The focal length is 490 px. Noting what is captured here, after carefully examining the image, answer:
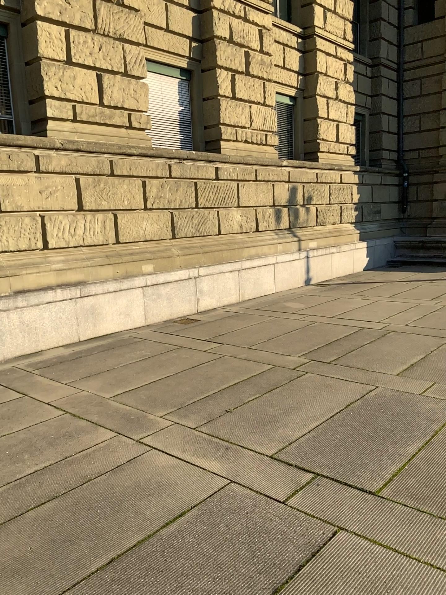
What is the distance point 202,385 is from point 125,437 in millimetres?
1203

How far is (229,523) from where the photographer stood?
261cm

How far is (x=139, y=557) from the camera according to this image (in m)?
2.38

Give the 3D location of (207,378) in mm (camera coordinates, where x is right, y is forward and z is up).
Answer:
(-154, 4996, -889)

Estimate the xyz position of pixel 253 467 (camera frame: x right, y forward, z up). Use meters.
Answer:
(0.20, 3.19, -1.14)

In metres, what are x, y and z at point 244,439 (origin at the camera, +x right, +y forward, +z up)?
(0.16, 3.60, -1.08)

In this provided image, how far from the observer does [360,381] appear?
4.67 meters

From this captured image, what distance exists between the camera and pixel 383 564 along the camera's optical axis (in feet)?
7.17

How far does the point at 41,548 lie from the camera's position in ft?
8.16

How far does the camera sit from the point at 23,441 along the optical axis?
3697mm

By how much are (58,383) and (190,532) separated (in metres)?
2.83

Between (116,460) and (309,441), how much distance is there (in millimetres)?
1351

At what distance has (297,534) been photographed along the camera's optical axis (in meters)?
2.48

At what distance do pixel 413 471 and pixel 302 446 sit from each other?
0.80m

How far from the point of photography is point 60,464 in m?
3.34

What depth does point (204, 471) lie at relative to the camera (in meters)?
3.16
